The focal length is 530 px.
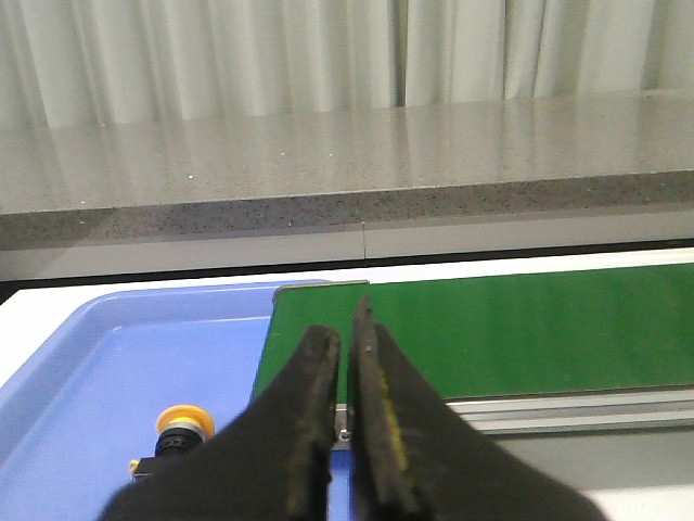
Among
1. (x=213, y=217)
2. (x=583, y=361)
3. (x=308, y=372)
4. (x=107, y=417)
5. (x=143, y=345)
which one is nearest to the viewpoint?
(x=308, y=372)

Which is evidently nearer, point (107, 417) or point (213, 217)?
point (107, 417)

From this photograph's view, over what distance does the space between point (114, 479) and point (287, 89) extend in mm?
920

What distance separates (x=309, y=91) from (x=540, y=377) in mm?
937

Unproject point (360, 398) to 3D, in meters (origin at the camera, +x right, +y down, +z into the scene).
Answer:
(0.002, 0.028, 0.091)

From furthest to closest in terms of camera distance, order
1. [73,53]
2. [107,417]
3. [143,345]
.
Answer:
[73,53]
[143,345]
[107,417]

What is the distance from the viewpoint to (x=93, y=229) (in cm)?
61.2

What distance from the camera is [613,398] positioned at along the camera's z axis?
0.975ft

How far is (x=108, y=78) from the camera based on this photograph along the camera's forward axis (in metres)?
1.134

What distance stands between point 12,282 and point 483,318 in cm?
56.5

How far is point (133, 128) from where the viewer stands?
110.7 cm

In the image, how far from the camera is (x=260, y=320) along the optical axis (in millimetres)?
526

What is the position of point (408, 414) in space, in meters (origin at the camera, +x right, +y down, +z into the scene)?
(0.009, 0.026, 0.079)

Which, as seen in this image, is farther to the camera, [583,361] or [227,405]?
[227,405]

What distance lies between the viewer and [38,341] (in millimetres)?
525

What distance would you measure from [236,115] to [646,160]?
811 mm

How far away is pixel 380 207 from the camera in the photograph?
603mm

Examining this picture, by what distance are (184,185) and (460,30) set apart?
70.1 cm

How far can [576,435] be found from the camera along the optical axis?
31.8 centimetres

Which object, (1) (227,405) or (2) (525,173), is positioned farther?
(2) (525,173)

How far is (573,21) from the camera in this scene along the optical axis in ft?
3.597

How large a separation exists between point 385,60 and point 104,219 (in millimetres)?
704

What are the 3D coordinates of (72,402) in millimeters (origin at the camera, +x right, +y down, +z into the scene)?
(-221, 133, 431)
